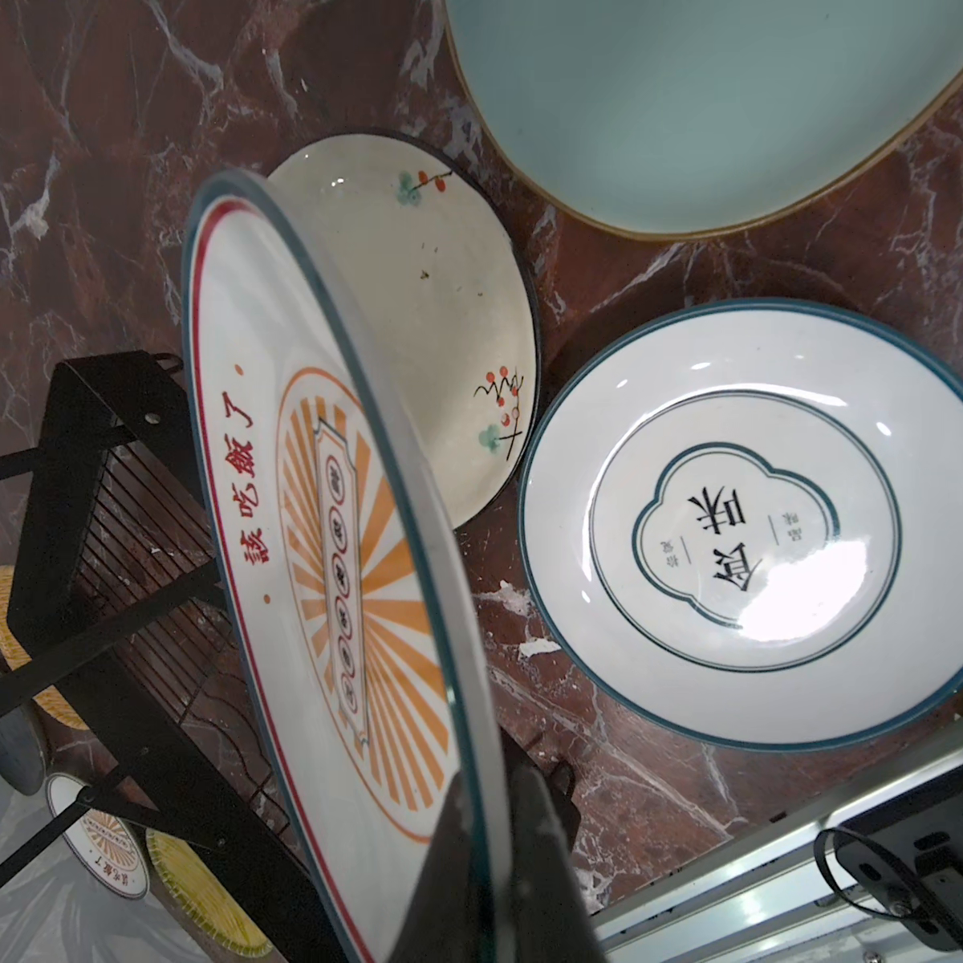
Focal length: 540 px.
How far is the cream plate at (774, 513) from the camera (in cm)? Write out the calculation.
Real size: about 19.7 cm
Edges: (774, 300), (774, 749)
Size in pixels = 749 - 300 = 449 px
Distance from the camera = focal length * real size / size in pixels = 540 * 19.7 / 449 = 23.7 cm
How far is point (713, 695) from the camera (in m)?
0.280
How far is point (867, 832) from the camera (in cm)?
27.6
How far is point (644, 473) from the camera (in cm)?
26.5
